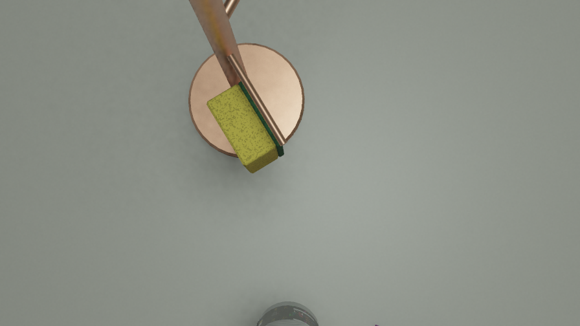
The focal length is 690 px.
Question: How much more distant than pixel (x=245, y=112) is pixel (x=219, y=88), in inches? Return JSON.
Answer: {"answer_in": 8.8}

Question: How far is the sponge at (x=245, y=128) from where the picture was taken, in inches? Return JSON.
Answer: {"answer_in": 23.3}

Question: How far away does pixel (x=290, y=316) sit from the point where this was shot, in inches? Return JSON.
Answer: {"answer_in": 26.7}

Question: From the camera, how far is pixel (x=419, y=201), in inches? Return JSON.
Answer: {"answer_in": 32.1}

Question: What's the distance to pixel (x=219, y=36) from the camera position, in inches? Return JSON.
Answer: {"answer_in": 19.7}

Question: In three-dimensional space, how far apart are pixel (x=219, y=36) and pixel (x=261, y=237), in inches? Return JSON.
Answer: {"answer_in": 14.2}

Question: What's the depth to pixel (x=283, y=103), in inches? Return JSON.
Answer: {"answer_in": 32.0}

